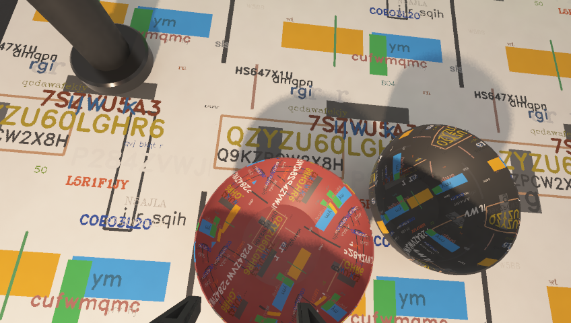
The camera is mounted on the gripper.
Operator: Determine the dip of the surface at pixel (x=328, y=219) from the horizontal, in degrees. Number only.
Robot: 40
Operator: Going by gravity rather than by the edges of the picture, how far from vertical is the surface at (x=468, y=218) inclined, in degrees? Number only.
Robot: 34
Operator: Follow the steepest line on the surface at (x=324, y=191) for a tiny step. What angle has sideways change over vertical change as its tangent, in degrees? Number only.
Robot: 36
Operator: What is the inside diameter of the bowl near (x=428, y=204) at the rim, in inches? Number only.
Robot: 5.5
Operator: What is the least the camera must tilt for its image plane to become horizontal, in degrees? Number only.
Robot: 17
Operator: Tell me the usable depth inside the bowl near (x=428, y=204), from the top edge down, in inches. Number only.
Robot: 2.7
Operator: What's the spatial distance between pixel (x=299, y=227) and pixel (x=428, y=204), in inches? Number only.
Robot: 6.0
